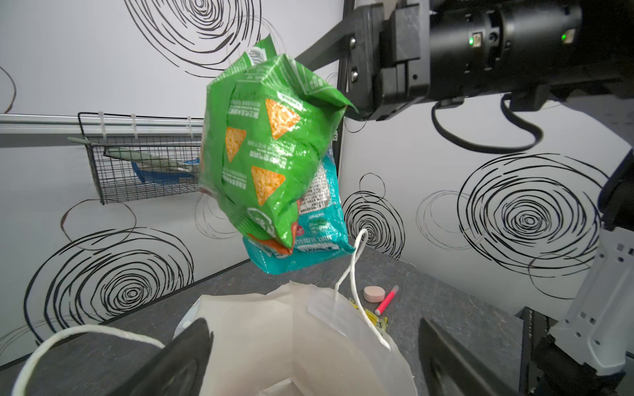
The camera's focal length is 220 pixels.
[INFO] the teal packet ahead of fingertips along the gripper's axis (metres): 0.08
